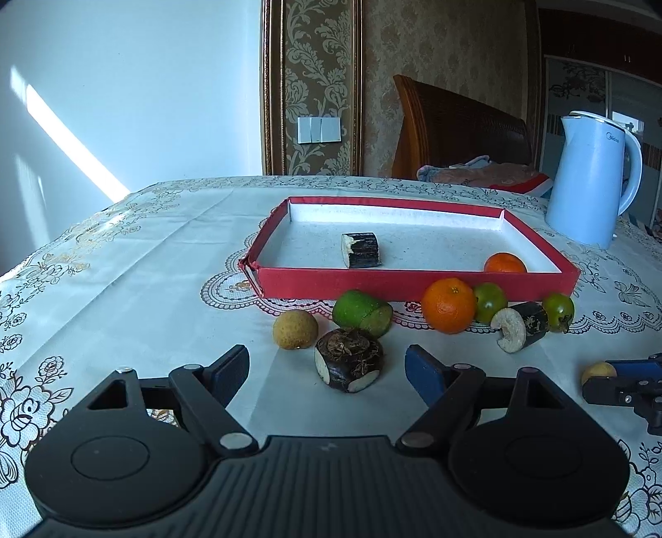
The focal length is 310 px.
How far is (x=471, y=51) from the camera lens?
136.9cm

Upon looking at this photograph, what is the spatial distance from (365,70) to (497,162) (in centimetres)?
117.1

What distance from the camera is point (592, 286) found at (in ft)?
0.91

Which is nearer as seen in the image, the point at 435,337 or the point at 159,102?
the point at 435,337

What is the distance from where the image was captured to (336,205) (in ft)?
1.31

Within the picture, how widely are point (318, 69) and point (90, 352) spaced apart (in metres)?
1.02

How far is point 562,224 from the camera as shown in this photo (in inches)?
16.76

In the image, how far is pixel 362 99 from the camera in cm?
103.2

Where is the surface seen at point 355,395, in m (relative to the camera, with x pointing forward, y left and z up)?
(0.172, -0.017, -0.070)

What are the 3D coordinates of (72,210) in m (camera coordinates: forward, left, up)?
(0.649, 0.731, 0.185)

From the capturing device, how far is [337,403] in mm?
165

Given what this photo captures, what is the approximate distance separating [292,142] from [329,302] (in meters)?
0.82

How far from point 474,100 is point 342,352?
6.301 ft

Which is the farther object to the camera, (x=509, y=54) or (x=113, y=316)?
(x=509, y=54)

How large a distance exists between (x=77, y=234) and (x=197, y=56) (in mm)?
634

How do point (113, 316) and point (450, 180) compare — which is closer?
point (113, 316)

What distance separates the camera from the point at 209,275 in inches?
11.40

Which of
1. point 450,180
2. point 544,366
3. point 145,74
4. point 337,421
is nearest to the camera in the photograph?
point 337,421

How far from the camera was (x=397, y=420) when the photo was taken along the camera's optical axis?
0.507 feet

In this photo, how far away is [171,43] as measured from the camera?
0.61 metres

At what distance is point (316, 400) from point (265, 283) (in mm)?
109

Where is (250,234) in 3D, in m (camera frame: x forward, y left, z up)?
(0.379, 0.097, 0.051)

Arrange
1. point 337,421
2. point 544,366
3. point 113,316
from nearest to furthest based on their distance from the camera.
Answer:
point 337,421 < point 544,366 < point 113,316
